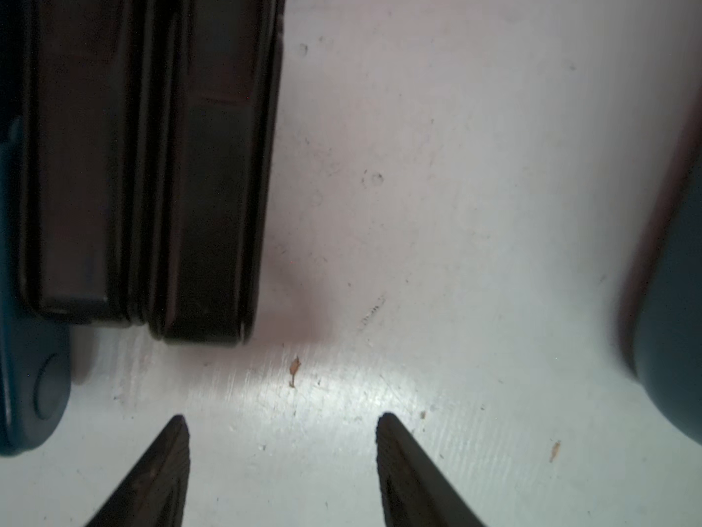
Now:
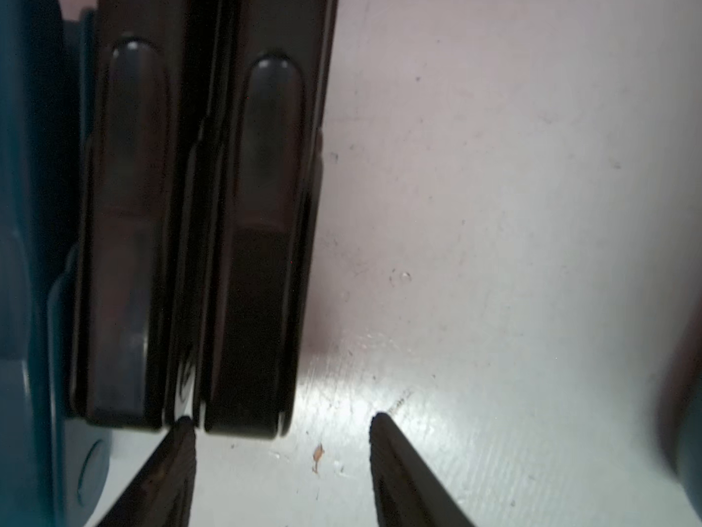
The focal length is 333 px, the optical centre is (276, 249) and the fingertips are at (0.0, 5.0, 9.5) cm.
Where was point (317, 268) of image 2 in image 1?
[285, 163]
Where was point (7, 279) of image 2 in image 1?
out of view
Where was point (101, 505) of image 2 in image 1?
[63, 426]
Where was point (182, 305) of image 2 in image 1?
[144, 183]
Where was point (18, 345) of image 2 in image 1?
out of view
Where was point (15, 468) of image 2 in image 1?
out of view
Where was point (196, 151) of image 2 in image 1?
[154, 2]
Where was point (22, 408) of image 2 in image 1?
out of view
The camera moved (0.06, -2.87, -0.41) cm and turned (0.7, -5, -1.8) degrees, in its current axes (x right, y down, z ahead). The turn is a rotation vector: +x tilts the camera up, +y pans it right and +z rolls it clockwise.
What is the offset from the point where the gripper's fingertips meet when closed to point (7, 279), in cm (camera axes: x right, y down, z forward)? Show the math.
Match in image 1: out of view, so can't triangulate
Depth by eye ≈ 7.6 cm
Right of the camera = (x − centre x) × depth / focal length = (7 − 276) × 7.6 / 333 = -6.1 cm
Down from the camera = (y − centre y) × depth / focal length = (279 − 249) × 7.6 / 333 = 0.7 cm
Offset = (right, down, depth) − fingertips = (-6.1, 0.7, 7.6) − (0.0, 5.0, 9.5) = (-6.1, -4.3, -1.9) cm
If I closed now, would that point be between the fingertips? no
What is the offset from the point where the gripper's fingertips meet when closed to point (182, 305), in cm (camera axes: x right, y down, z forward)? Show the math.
Match in image 1: (144, 183)
Lens distortion: small
Corrected for the turn = (144, 183) rotated by (-0.7, 5, 1.8) degrees = (179, 186)
Disparity in y = 186 − 305 = -119 px
Pixels from centre = 186 − 249 = -63 px
Depth = (focal length × move down − pixels from centre × move ahead) / disparity = (333 × (-2.87) − (-63) × (-0.41)) / (-119) = (-955.71 − 25.83) / (-119) = -981.54 / (-119) = 8.2 cm
Right of the camera = (x − centre x) × depth / focal length = (182 − 276) × 8.2 / 333 = -2.3 cm
Down from the camera = (y − centre y) × depth / focal length = (305 − 249) × 8.2 / 333 = 1.4 cm
Offset = (right, down, depth) − fingertips = (-2.3, 1.4, 8.2) − (0.0, 5.0, 9.5) = (-2.3, -3.6, -1.3) cm
If I closed now, would that point be between the fingertips? no
